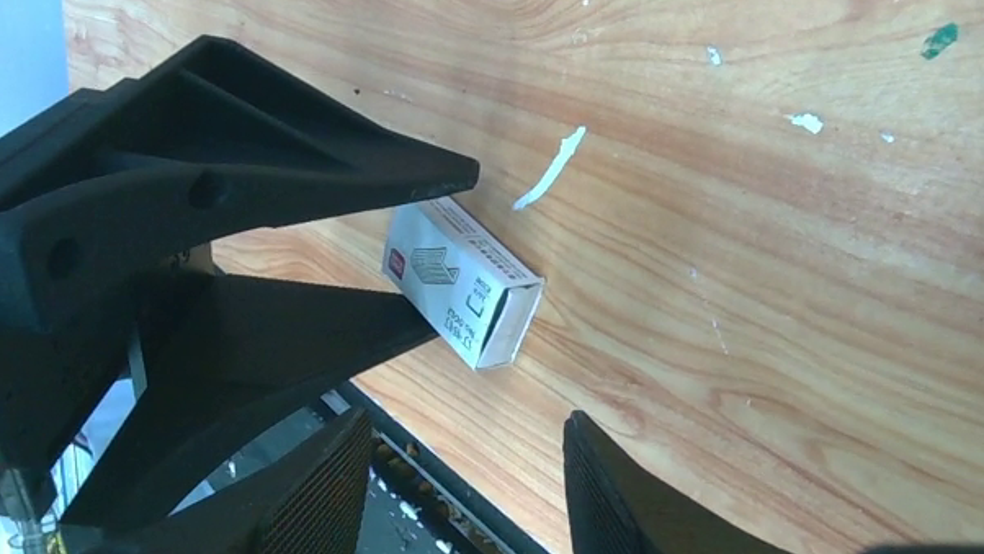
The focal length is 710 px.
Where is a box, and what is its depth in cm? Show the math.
Position in the image: (455, 270)
Edge pixels: (426, 317), (494, 240)
Size in pixels = sqrt((494 - 426)^2 + (317 - 240)^2) = 103 px
Physical size ≈ 3.2 cm
Distance from the camera = focal length * physical size / size in pixels = 710 * 3.2 / 103 = 22.1 cm
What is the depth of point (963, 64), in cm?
11.7
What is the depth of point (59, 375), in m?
0.149
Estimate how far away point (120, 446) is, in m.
0.167
